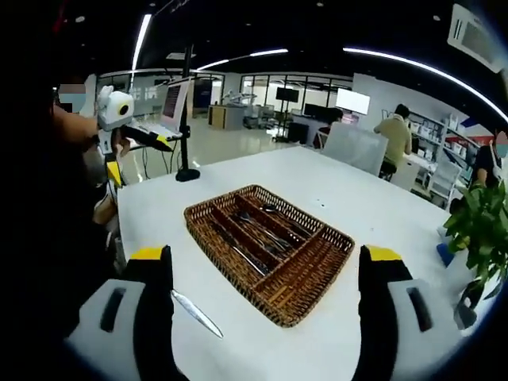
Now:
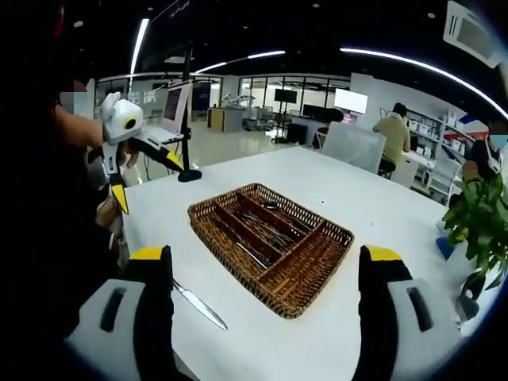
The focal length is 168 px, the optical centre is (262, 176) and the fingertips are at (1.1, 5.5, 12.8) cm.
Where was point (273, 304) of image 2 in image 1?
[269, 312]
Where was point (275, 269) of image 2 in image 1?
[272, 276]
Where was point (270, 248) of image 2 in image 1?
[267, 254]
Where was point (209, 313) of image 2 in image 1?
[205, 319]
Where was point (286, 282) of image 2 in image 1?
[284, 289]
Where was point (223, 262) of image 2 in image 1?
[219, 267]
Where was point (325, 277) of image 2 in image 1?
[324, 285]
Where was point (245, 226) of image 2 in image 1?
[242, 230]
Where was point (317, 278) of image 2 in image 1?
[315, 285]
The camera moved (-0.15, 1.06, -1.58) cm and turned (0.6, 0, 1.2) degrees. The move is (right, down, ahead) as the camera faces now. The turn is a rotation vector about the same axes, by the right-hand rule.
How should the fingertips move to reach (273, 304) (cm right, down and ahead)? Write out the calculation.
Same point in image 1: (269, 312)
Lens distortion: too large to triangulate
Depth ≈ 21.9 cm
Right of the camera ≈ 1.7 cm
Down from the camera ≈ 21.3 cm
From the fingertips = (right, down, depth) − fingertips = (1.7, 21.3, 21.9) − (1.1, 5.5, 12.8) = (0.6, 15.8, 9.1) cm
If I closed now, would that point be between the fingertips? no
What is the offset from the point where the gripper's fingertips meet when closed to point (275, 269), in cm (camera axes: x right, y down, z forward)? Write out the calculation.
Same point in image 1: (272, 276)
Lens distortion: too large to triangulate
Depth ≈ 28.3 cm
Right of the camera ≈ 2.4 cm
Down from the camera ≈ 17.7 cm
From the fingertips = (right, down, depth) − fingertips = (2.4, 17.7, 28.3) − (1.1, 5.5, 12.8) = (1.3, 12.2, 15.5) cm
If I closed now, would that point be between the fingertips? no
